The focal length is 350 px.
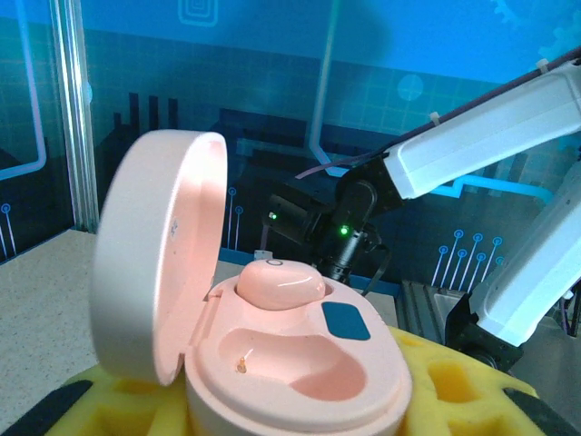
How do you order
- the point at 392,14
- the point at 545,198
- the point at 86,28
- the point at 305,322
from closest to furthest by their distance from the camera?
1. the point at 305,322
2. the point at 392,14
3. the point at 545,198
4. the point at 86,28

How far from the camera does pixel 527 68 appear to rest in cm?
57.3

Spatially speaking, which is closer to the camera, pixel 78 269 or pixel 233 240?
pixel 78 269

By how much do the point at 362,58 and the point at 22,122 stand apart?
62.3cm

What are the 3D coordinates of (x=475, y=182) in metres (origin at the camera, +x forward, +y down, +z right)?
(0.645, -0.065, 0.339)

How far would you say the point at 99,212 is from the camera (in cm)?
82.2

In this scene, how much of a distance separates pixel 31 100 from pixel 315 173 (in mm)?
545

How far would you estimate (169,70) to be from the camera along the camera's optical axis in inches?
26.77

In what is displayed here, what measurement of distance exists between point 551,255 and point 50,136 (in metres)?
0.839

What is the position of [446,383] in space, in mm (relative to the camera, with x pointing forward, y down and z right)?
(66, 32, 30)

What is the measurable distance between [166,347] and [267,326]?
19mm

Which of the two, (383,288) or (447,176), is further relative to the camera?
(383,288)

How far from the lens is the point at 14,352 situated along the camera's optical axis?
45.2cm

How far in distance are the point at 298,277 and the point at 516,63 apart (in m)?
0.671

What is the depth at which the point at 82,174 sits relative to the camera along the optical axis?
770 mm

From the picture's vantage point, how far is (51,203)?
73.4 cm

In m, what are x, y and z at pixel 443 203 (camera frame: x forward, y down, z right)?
(0.669, -0.027, 0.291)

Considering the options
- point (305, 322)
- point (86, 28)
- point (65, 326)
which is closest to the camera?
point (305, 322)

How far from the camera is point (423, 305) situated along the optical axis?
0.660 metres

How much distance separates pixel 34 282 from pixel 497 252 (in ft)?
2.757

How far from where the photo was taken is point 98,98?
2.382ft

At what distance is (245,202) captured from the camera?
0.748 m

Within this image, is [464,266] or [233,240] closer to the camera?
[464,266]
